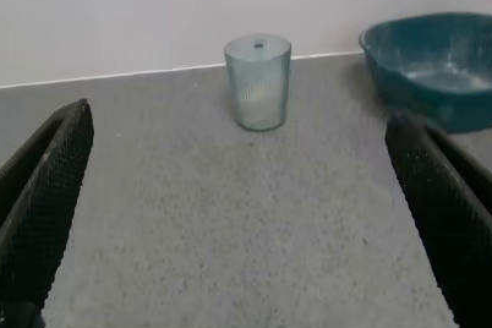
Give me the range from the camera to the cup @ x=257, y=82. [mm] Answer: 486 mm.
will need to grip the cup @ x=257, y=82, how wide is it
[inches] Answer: 2.9 in.
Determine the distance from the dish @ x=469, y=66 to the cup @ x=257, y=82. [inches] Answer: 13.0 in.
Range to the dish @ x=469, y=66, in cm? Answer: 56.7 cm.
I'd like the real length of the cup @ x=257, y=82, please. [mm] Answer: 131 mm.
